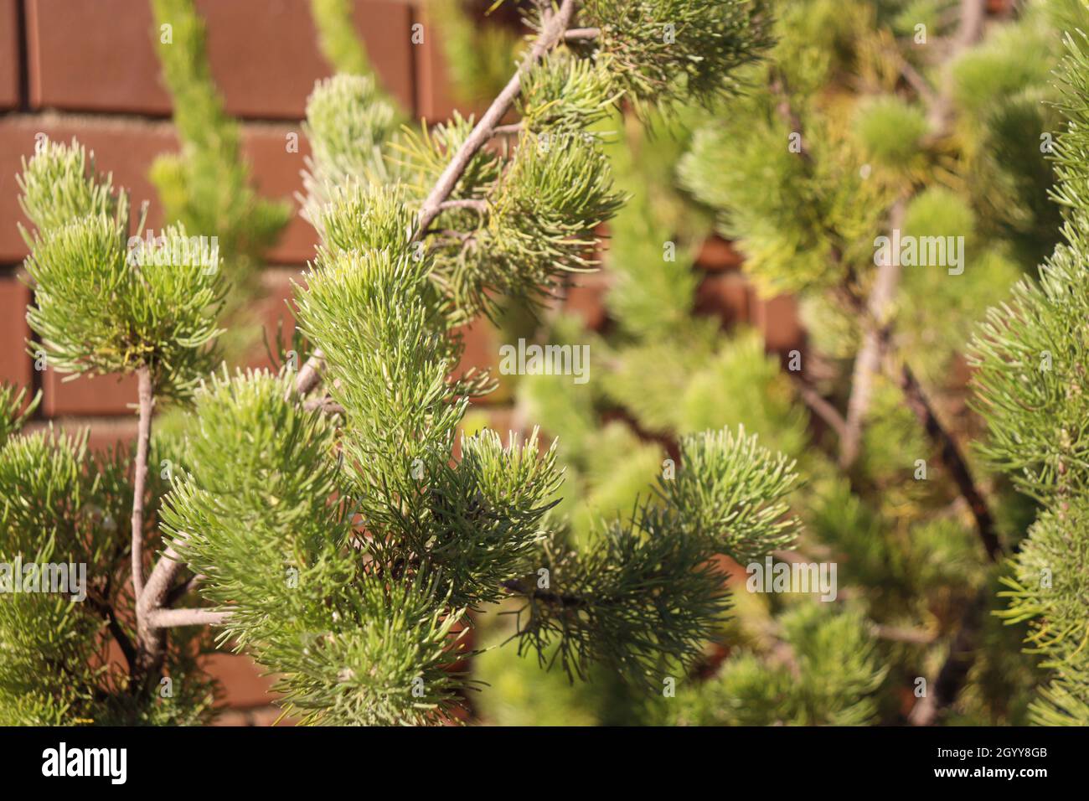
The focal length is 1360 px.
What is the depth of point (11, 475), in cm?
55.6
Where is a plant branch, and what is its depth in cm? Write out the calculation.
Pixel: (870, 345)
Edge pixels: (844, 467), (903, 199)
Span in the image = sqrt((903 - 844)**2 + (467 - 199)**2) = 274 px
Physical span ~ 17.3 cm
Distance = focal length * physical span / span in the image = 1360 * 17.3 / 274 = 85.9 cm
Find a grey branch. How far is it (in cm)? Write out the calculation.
Pixel: (141, 477)
Edge pixels: (136, 596), (145, 365)
Span in the image = sqrt((145 - 136)**2 + (596 - 365)**2) = 231 px
Physical span ~ 9.5 cm
Distance = focal length * physical span / span in the image = 1360 * 9.5 / 231 = 55.9 cm
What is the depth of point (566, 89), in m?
0.55
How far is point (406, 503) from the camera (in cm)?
52.3
